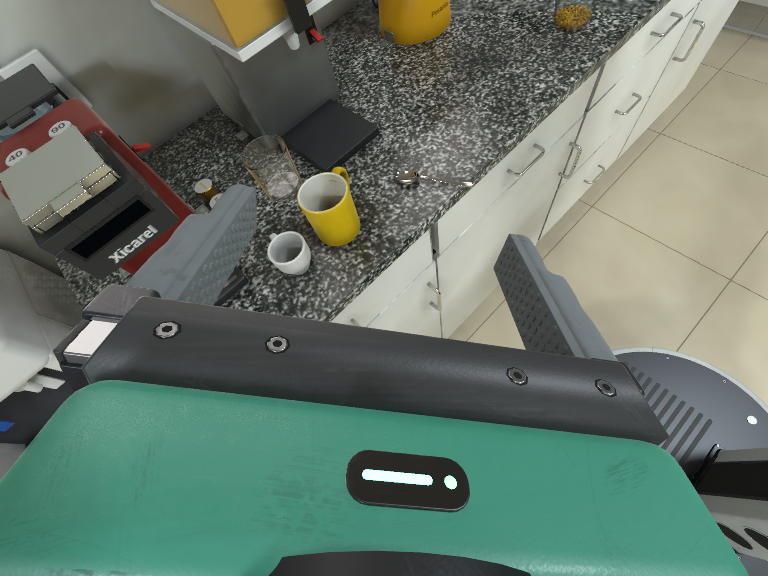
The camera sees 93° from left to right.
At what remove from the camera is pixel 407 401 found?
0.067m

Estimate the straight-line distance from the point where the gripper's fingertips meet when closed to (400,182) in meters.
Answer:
0.508

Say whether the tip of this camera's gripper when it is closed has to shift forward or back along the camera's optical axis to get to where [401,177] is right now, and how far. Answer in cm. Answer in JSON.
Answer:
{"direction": "forward", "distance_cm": 49.1}

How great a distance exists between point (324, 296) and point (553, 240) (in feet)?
4.158

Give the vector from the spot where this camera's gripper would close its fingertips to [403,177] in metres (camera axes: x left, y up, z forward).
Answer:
(-0.035, 0.174, 0.491)

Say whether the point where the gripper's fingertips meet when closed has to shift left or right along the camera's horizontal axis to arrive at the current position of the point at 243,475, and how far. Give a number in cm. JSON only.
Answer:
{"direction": "left", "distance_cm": 2.0}

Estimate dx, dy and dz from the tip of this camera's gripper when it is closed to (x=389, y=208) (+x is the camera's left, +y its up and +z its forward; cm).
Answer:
(-1.0, 11.3, 47.0)

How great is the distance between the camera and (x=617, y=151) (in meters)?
1.437

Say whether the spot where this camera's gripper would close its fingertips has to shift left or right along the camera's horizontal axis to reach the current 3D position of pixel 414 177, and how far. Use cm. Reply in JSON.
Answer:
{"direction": "right", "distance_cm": 5.5}

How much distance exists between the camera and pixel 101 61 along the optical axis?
0.670 m

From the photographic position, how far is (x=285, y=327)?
76 mm

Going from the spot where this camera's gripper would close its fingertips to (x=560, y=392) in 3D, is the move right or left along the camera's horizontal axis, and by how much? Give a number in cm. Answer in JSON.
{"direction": "right", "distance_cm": 3.7}

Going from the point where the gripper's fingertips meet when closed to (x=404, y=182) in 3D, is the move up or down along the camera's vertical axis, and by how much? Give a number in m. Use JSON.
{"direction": "up", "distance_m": 0.163}

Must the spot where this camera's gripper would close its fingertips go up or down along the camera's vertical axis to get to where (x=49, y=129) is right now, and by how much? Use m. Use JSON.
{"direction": "up", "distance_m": 0.185}

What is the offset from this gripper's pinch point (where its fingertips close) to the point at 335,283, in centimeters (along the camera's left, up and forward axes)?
(7.8, -1.9, 42.1)

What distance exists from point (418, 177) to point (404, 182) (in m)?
0.027

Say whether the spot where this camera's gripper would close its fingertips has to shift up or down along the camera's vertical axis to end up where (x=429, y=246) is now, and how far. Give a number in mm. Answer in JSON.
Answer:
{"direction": "up", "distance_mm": 57}

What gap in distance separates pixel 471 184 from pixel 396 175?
5.26 inches

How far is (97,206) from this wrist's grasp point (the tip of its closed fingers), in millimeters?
400

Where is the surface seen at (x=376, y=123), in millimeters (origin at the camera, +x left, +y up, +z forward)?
(15, 333, 734)
